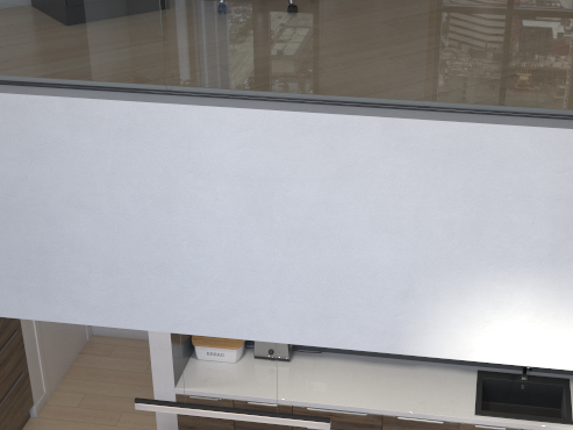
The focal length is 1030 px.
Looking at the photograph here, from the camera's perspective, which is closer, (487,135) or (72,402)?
(487,135)

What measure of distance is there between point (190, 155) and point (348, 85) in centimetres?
68

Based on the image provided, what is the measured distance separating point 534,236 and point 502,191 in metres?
0.23

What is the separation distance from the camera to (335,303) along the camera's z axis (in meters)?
4.25

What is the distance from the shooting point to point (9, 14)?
161 inches

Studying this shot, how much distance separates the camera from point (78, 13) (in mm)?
4027

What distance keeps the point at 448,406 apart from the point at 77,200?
333cm

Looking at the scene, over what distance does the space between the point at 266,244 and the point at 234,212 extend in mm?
188

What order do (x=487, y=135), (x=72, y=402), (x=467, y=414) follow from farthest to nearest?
(x=72, y=402) > (x=467, y=414) > (x=487, y=135)

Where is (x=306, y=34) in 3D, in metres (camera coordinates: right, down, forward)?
(0.08, -0.67, 3.88)

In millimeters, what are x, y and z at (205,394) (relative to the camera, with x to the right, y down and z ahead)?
(-542, 1201, 6871)

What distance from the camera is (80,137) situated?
4.14 meters

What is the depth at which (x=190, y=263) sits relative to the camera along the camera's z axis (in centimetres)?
430

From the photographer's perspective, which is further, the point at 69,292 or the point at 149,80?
the point at 69,292

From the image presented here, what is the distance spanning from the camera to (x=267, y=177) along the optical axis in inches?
160

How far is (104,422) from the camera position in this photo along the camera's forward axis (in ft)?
26.1

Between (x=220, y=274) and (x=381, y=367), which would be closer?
(x=220, y=274)

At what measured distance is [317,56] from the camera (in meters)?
3.91

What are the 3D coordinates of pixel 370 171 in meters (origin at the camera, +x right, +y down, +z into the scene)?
(0.32, -0.17, 3.96)

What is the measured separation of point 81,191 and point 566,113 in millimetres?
1945

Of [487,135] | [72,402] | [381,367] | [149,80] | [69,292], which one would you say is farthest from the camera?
[72,402]

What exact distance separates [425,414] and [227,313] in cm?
265

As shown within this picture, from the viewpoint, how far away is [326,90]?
13.0 feet
